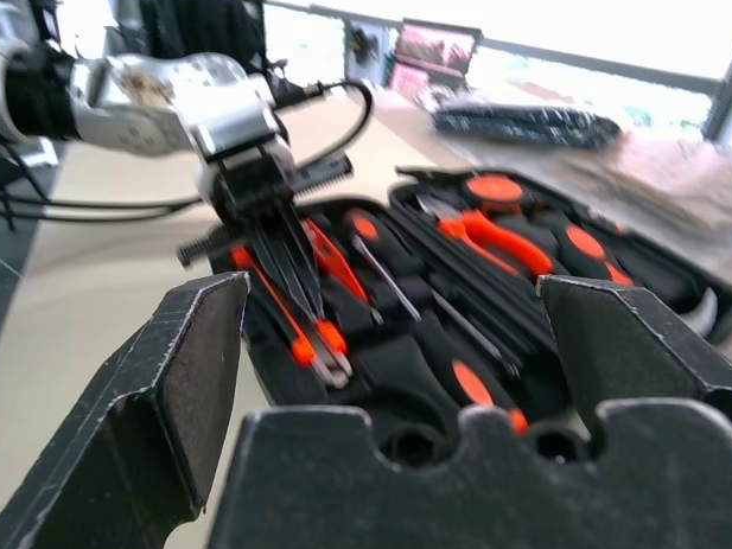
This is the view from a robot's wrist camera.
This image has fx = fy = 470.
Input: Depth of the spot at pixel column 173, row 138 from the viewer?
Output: About 12.4 inches
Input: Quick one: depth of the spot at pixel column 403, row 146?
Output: About 23.0 inches
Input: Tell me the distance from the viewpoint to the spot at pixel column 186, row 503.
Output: About 2.7 inches
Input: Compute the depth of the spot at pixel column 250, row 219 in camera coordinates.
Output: About 11.1 inches
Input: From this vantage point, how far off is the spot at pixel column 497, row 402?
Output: About 8.8 inches
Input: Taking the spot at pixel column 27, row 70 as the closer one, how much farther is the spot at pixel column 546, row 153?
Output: About 10.3 inches
